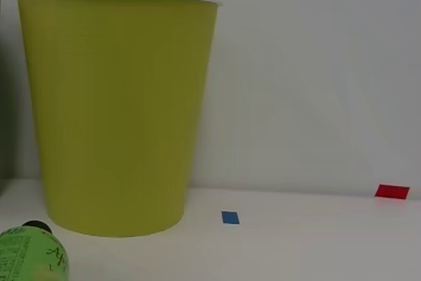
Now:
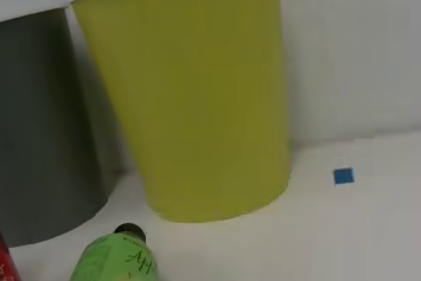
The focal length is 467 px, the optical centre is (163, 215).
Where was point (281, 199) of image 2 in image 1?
[176, 228]
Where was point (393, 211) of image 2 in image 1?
[273, 252]
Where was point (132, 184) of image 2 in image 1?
[24, 189]
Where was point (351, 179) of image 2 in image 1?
[237, 222]
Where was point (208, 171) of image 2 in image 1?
[118, 187]
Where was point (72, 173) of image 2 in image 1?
out of view
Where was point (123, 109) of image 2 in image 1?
[48, 110]
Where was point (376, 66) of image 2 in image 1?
[266, 131]
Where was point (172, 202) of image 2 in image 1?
[75, 211]
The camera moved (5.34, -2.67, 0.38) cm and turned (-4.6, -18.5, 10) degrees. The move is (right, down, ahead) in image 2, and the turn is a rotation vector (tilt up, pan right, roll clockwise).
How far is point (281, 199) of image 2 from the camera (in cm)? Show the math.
Same point in image 1: (176, 228)
Lens distortion: small
With the camera's turn undone = (176, 228) rotated by (4.6, 18.5, -10) degrees = (332, 174)
Shift in x = 332 - 281 = 51 px
Pixels from centre = 332 - 163 = 169 px
Depth = (focal length · move right - pixels from centre · move ahead) / shift = (467 · 5.34 - 169 · 0.38) / 51 = (2493.78 - 64.22) / 51 = 2429.56 / 51 = 47.6 cm
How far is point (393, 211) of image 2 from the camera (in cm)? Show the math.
Same point in image 1: (273, 252)
Lens distortion: small
With the camera's turn undone = (273, 252) rotated by (4.6, 18.5, -10) degrees = (453, 180)
Shift in x = 453 - 393 = 60 px
Pixels from centre = 453 - 163 = 290 px
Depth = (focal length · move right - pixels from centre · move ahead) / shift = (467 · 5.34 - 290 · 0.38) / 60 = (2493.78 - 110.2) / 60 = 2383.58 / 60 = 39.7 cm
